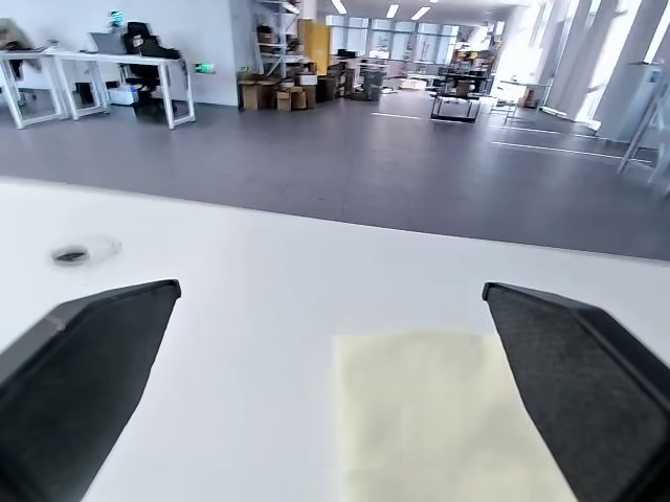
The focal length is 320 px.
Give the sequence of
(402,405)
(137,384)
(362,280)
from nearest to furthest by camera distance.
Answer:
(137,384)
(402,405)
(362,280)

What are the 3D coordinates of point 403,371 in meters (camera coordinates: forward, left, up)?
(0.215, -0.047, -0.070)

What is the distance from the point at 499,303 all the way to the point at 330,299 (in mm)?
190

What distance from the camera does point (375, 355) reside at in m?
0.224

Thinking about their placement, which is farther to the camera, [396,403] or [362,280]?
[362,280]

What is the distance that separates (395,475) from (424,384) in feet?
0.207

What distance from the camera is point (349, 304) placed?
0.892 feet

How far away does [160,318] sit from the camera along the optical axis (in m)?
0.091

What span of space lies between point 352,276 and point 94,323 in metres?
0.252

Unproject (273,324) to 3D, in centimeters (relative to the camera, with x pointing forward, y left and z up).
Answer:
(24.2, 4.6, -4.3)

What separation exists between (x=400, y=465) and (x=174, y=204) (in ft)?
1.231

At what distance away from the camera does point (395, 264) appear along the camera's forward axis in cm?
33.1

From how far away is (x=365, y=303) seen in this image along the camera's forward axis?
0.275m

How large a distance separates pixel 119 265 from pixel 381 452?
0.877 feet

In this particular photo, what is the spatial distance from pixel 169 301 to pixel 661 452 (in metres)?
0.111

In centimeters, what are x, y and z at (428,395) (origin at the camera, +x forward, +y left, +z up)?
(20.1, -5.9, -8.0)

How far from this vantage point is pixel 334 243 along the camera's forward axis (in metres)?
0.355

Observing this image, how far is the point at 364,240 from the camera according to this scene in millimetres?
366

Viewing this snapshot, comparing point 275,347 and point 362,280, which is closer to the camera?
point 275,347

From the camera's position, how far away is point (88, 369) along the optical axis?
6.1 cm

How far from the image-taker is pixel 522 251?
0.379 m

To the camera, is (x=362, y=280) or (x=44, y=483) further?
(x=362, y=280)

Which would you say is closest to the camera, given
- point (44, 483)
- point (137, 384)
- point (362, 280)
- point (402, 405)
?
point (44, 483)
